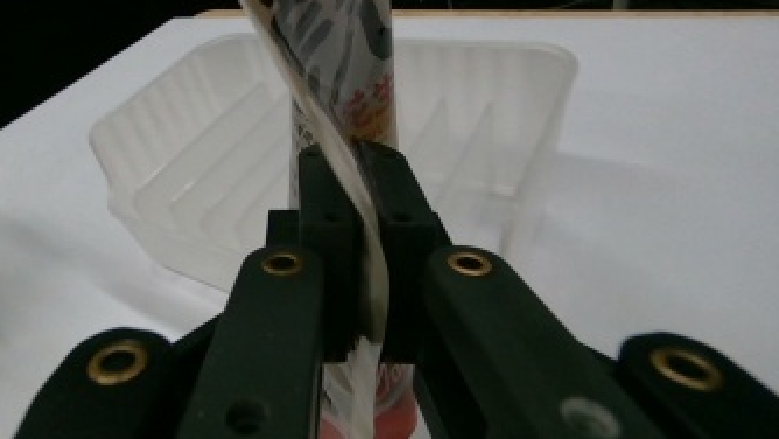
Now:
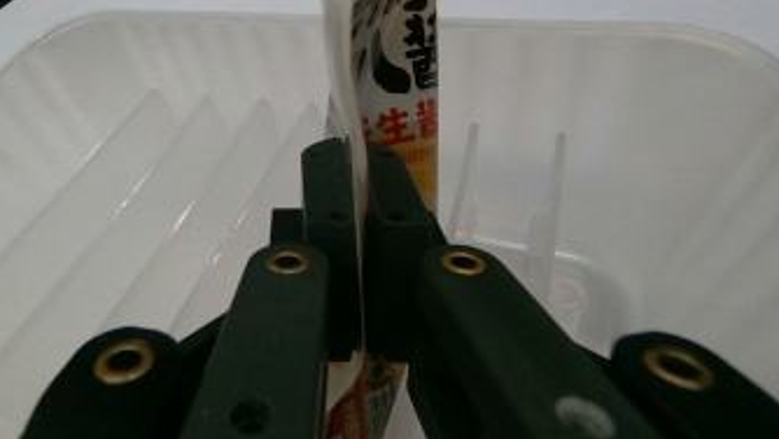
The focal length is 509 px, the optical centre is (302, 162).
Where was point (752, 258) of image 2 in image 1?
[551, 148]
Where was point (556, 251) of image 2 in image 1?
[500, 190]
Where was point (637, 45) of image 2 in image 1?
[523, 55]
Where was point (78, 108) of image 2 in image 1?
[213, 91]
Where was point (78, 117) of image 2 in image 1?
[212, 96]
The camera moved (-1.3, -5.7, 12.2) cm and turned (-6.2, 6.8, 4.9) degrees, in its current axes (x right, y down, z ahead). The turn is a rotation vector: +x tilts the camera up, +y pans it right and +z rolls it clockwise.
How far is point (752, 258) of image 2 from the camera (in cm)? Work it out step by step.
Same point in image 1: (551, 148)
Lens distortion: small
With the camera's turn undone = (551, 148) rotated by (6.2, -6.8, -4.9) degrees = (478, 77)
Disparity in x = 478 - 752 = -274 px
Pixels from centre = 478 - 302 = 176 px
Depth = (focal length × move right - pixels from centre × move ahead) / disparity = (509 × (-1.3) - 176 × 12.2) / (-274) = (-661.7 - 2147.2) / (-274) = -2808.9 / (-274) = 10.3 cm
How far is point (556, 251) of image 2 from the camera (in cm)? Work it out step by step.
Same point in image 1: (500, 190)
Lens distortion: small
With the camera's turn undone = (500, 190) rotated by (6.2, -6.8, -4.9) degrees = (433, 121)
Disparity in y = 121 - 251 = -130 px
Pixels from centre = 121 - 162 = -41 px
Depth = (focal length × move down - pixels from centre × move ahead) / disparity = (509 × (-5.7) - (-41) × 12.2) / (-130) = (-2901.3 - (-500.2)) / (-130) = -2401.1 / (-130) = 18.5 cm
